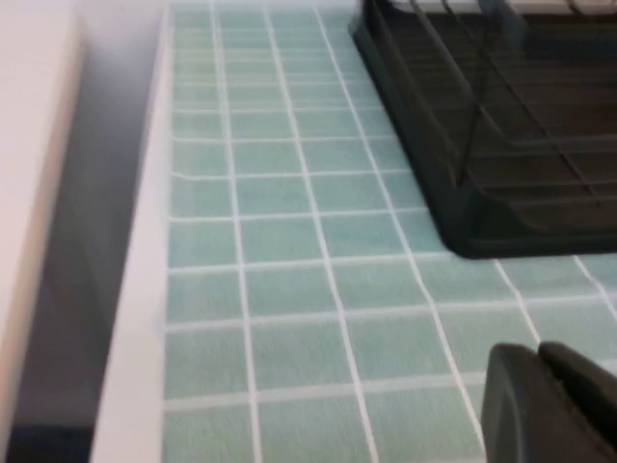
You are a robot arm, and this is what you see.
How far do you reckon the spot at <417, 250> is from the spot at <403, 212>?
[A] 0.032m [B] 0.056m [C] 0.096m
A
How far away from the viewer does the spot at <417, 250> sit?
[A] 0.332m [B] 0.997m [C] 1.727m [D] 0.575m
A
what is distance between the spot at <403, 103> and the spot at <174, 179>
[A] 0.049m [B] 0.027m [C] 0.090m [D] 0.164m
D
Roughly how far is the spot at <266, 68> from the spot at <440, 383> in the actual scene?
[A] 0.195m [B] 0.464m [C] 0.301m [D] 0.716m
C
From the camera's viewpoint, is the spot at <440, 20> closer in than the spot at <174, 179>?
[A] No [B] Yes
A
